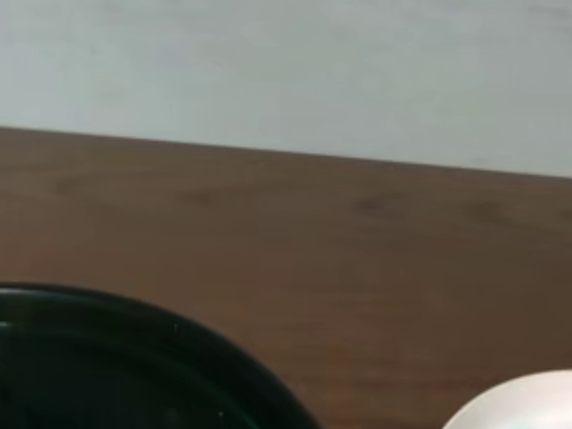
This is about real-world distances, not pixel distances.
The distance from the spot at x=381, y=202 to the spot at x=535, y=417 is 10 inches.
Measured from the camera, the spot at x=301, y=186 is 22 inches away.
The spot at x=194, y=425 and the spot at x=301, y=186 sit about 11 inches from each other.
Between the spot at x=135, y=93 and the spot at x=261, y=425, the distance is 15 inches.
